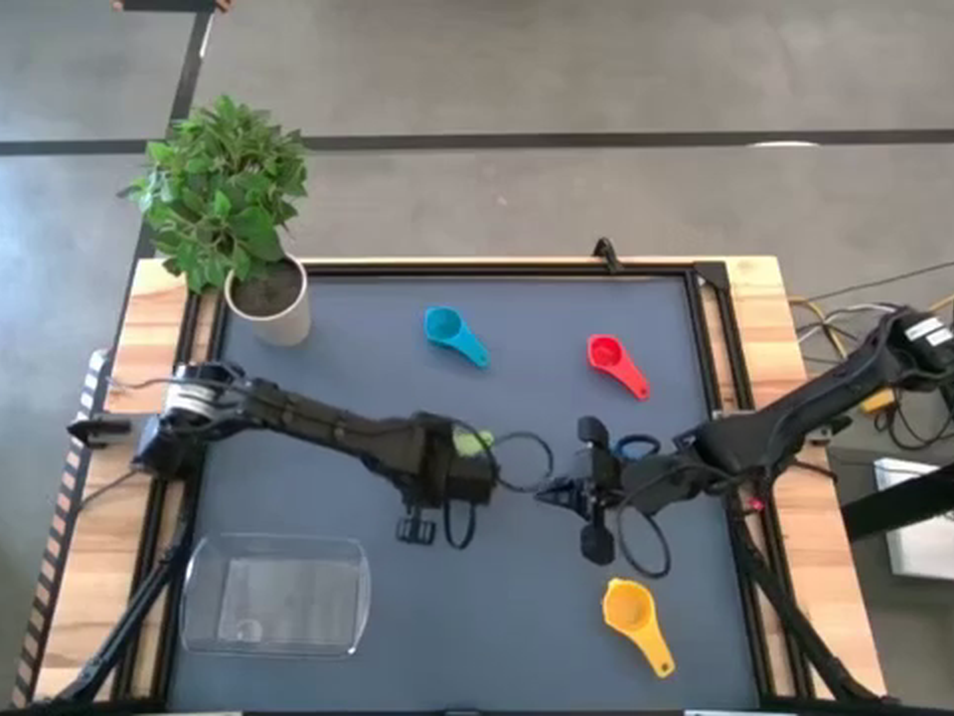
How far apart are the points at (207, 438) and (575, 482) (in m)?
0.452
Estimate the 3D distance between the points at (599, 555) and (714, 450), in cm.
18.2
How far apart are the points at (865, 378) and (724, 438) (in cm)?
15.9
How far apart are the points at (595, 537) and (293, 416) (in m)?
0.379
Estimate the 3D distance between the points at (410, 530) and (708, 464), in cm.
40.3
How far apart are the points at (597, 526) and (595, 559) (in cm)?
4.0
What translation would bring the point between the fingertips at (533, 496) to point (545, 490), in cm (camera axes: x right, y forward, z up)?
1.4, -1.3, 1.1
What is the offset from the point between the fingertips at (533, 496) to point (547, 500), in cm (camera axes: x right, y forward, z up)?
1.5, -2.2, 0.0
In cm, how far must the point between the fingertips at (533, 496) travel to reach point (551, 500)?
3.2
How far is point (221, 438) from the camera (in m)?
0.705
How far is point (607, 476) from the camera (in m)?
0.739
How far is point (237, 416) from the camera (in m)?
0.679
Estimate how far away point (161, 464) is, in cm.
90.7
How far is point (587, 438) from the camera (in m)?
0.819
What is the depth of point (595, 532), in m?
0.752
